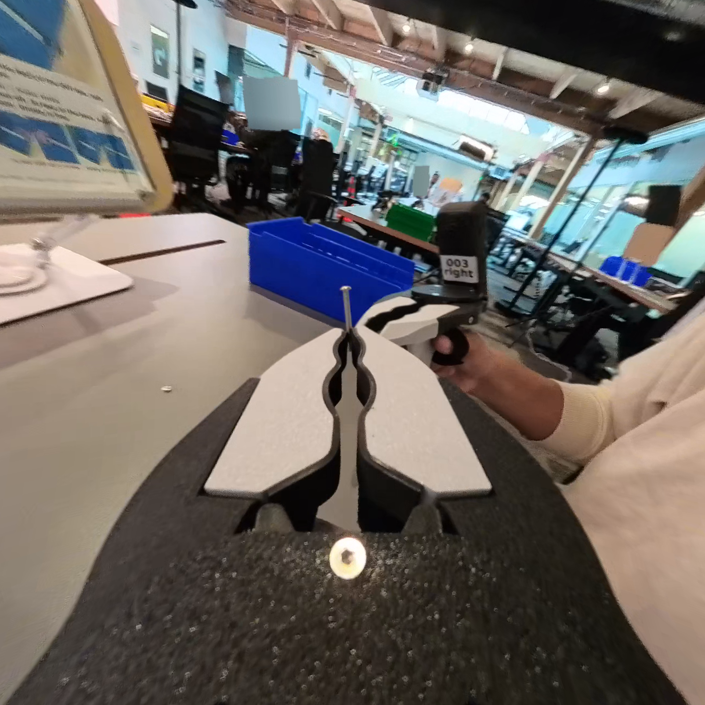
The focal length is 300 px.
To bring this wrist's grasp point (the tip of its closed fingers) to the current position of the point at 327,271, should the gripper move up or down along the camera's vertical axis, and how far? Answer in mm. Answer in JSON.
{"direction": "up", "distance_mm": 123}

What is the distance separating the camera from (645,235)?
76.37 inches

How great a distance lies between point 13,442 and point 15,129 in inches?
10.88

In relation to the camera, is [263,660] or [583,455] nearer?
[263,660]

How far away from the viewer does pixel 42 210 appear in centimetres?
27.5

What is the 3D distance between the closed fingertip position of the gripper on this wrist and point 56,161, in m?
0.374

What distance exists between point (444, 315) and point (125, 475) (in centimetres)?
27.6

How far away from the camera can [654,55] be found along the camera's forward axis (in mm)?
2804

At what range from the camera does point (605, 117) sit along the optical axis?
15.910ft

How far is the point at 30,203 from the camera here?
262mm

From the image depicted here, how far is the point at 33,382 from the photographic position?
0.850 ft

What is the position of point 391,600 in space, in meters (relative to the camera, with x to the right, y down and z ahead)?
(0.006, 0.037, 0.044)

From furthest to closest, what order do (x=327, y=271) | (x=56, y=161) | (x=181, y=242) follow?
(x=181, y=242), (x=327, y=271), (x=56, y=161)

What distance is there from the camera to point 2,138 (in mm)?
257

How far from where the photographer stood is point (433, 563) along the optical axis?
1.91 inches

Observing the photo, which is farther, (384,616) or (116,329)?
(116,329)

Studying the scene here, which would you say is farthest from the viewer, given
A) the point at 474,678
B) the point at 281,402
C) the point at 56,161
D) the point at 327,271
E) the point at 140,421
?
the point at 327,271

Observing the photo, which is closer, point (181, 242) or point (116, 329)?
point (116, 329)

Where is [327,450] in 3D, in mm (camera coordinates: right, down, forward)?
(-6, 24, 72)

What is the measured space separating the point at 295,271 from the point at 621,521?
20.39 inches

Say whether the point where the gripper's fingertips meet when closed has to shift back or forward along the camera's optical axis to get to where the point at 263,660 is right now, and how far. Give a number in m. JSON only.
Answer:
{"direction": "back", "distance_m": 0.104}

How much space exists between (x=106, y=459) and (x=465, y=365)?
1.075 ft

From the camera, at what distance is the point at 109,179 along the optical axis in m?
0.336

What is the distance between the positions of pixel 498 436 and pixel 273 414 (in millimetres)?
60

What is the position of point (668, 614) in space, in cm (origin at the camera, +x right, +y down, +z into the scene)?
(24.0, 19.8, 22.4)

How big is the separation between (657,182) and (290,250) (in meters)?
6.470

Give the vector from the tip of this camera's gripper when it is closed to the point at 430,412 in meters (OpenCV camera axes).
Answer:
(0.023, 0.026, -0.061)
